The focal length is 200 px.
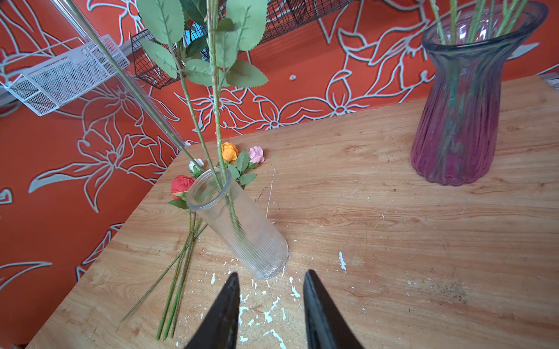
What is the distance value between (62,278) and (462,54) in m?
1.004

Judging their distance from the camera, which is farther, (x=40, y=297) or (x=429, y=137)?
(x=40, y=297)

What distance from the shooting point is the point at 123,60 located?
62.8cm

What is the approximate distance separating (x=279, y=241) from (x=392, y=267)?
6.92 inches

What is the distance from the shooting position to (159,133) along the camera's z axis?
875mm

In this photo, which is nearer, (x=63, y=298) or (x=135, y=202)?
(x=63, y=298)

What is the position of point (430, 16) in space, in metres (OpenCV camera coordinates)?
(0.337, -0.303, 0.417)

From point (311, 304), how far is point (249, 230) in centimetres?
22.0

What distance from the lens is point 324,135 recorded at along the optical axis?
56.0 centimetres

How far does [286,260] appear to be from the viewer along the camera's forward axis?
0.358m

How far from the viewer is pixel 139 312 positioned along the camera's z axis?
0.413m

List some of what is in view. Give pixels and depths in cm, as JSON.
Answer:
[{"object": "wood-grain table", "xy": [393, 226], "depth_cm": 32.6}]

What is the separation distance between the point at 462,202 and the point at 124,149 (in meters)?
0.981

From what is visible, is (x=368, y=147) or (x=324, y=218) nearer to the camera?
(x=324, y=218)

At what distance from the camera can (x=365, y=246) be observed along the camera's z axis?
0.323m

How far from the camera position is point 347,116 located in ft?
1.888

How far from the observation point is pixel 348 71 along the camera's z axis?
1.757 feet

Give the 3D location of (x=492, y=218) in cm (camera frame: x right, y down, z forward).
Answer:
(31.4, 6.8, 27.9)
